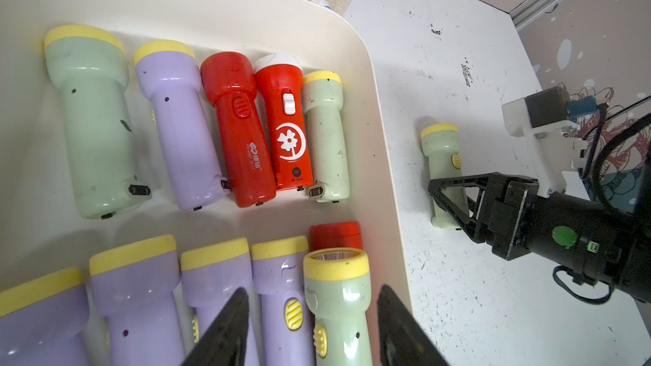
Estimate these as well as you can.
**How should I move, left or right, to get my gripper in line with the pale green flashlight @ (339,307)?**
right

**How should I move, left or right, to get my gripper in line with the cream storage box @ (371,89)?**
right

**how far in front of the tool tip is the pale green flashlight @ (339,307), along the approach
Give it in m.**
0.035 m

**The cream storage box @ (371,89): how far in front of the fingers, along the direction the hand points? Give it in m.**
0.172 m

**In the end effector's frame, where vertically is the pale green flashlight @ (339,307) compared with the gripper's line of pointing? Give it in m.**
0.060 m down

**Vertically, in the gripper's view, how far is the cream storage box @ (371,89) from the jaws' center line? Give it in m.**
0.031 m up

